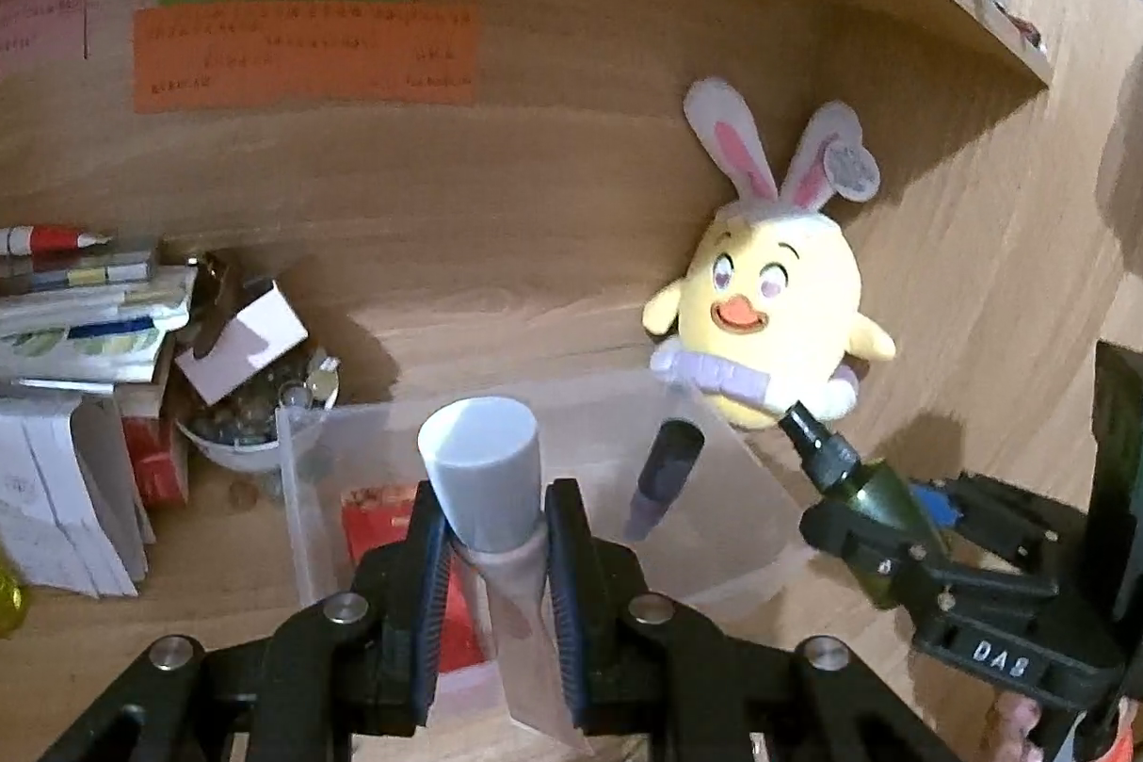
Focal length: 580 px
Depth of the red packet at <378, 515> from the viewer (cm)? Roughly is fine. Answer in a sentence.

From where the picture was taken, the red packet at <378, 515> is about 30 cm away.

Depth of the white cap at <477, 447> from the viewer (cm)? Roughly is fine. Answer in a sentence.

From where the picture was taken, the white cap at <477, 447> is about 10 cm away.

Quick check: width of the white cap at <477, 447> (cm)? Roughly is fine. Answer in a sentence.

From the image, the width of the white cap at <477, 447> is estimated at 2 cm.

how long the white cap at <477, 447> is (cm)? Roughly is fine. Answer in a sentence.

Measured along its longest side, the white cap at <477, 447> is about 3 cm.

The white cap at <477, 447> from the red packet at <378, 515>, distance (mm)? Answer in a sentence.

The red packet at <378, 515> lies at a distance from the white cap at <477, 447> of about 220 mm.

